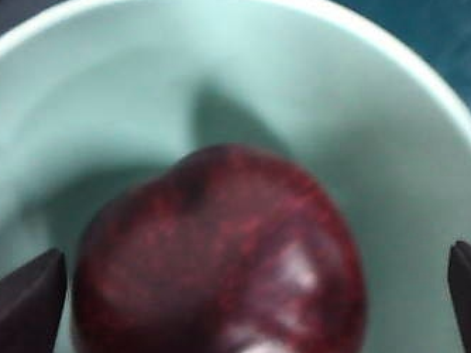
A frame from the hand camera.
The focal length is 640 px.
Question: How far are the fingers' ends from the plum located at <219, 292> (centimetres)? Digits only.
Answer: 1.5

